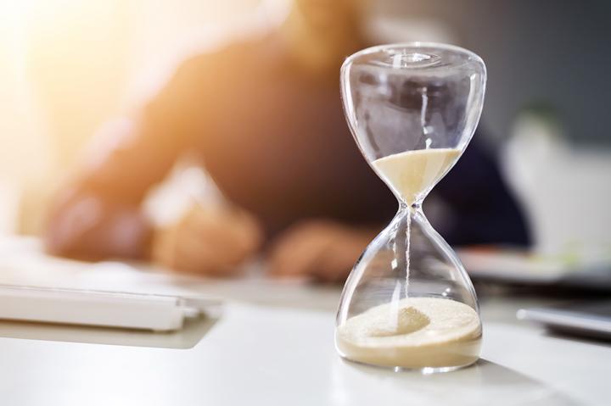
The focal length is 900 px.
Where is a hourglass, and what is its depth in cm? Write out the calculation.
Pixel: (409, 253)
Edges: (409, 368), (414, 42)
Span in the image = sqrt((414 - 409)^2 + (368 - 42)^2) = 326 px
True span ≈ 15.0 cm
Distance from the camera = focal length * true span / span in the image = 900 * 15.0 / 326 = 41.4 cm
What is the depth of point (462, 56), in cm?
40.6
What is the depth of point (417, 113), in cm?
41.2
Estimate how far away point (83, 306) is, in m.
0.467
